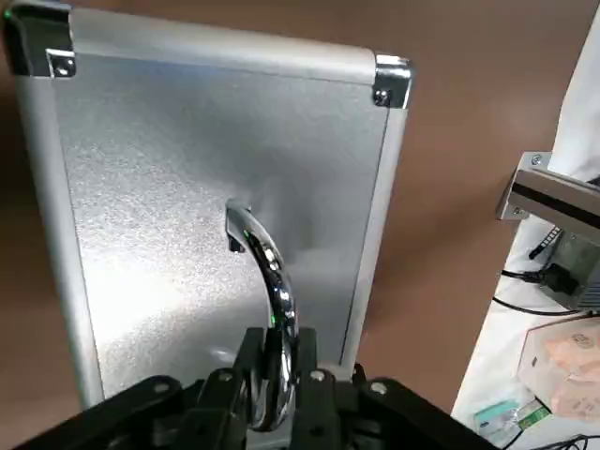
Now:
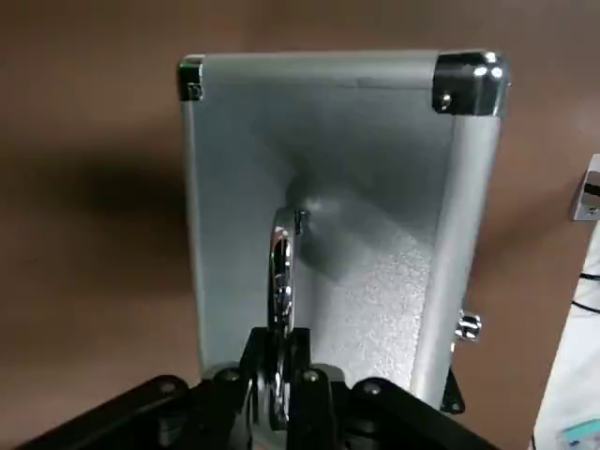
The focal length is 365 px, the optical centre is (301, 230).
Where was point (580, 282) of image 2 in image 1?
[501, 279]
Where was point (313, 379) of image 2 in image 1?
on the gripper
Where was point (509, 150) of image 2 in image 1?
[442, 144]
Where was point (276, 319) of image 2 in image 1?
moved
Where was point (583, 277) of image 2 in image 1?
[504, 274]
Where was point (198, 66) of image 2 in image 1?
moved
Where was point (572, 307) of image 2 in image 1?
[492, 303]
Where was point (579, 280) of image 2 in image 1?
[501, 277]
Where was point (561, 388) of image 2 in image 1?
[476, 377]
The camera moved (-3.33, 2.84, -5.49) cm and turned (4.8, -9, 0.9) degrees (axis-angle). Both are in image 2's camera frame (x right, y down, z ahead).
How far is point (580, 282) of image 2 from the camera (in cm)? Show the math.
In image 1: (501, 279)
Lens distortion: small
With the camera's turn undone = (501, 279) rotated by (-4.8, 9, -0.9) degrees = (589, 314)
Shift in y = 314 - 282 = 32 px
Pixels from centre = 314 - 230 = 84 px
Depth = (focal length × move down - pixels from centre × move ahead) / shift = (365 × 2.84 - 84 × (-5.49)) / 32 = (1036.6 - (-461.16)) / 32 = 1497.76 / 32 = 46.8 cm
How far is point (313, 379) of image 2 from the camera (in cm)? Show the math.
In image 1: it moves with the camera, so can't triangulate
Depth ≈ 10.7 cm
